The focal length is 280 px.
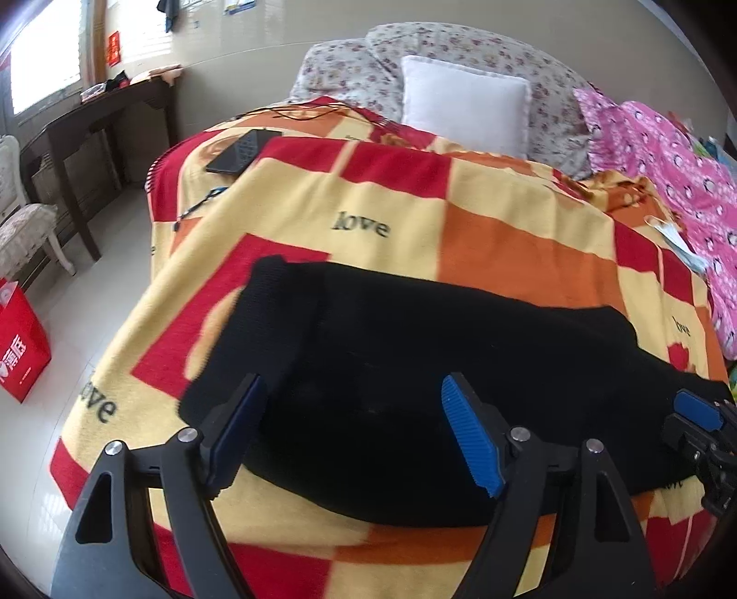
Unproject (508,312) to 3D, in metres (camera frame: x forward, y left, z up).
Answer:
(0.161, -0.098, -0.007)

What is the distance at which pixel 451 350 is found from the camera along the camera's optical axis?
14.9cm

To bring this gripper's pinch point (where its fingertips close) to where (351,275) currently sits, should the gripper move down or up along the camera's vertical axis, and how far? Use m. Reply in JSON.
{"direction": "up", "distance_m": 0.051}

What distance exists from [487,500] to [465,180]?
0.948 feet

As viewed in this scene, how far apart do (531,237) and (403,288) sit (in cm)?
19.3

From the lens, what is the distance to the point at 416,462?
0.110 metres

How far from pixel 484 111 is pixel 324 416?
81.9 centimetres

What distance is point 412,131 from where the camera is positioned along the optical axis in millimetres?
633

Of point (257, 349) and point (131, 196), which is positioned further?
point (131, 196)

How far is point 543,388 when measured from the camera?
13.0 cm

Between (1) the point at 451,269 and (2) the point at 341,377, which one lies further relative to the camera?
(1) the point at 451,269

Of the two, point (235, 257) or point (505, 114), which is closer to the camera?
point (235, 257)

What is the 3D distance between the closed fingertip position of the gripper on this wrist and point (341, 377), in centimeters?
1.0

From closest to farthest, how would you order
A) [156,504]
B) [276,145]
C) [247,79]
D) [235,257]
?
1. [156,504]
2. [235,257]
3. [276,145]
4. [247,79]

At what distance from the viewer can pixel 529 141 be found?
0.674m

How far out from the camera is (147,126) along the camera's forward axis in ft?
3.971

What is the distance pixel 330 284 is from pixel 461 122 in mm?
704

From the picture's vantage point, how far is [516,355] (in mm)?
144

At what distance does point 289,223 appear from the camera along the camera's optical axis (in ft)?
0.841

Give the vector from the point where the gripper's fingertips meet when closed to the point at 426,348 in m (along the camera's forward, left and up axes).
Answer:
(0.019, -0.040, 0.009)

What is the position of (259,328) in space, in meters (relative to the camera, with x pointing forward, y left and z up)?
(0.148, 0.051, -0.015)

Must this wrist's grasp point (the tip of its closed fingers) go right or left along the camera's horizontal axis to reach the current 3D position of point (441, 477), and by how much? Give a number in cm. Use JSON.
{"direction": "right", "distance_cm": 3.9}

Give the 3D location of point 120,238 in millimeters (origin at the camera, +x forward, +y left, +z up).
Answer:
(1143, 1282, 348)

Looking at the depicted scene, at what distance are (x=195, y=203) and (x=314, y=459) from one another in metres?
0.476

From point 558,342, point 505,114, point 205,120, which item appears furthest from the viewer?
point 205,120

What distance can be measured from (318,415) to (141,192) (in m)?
2.178

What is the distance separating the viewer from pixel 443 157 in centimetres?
28.3
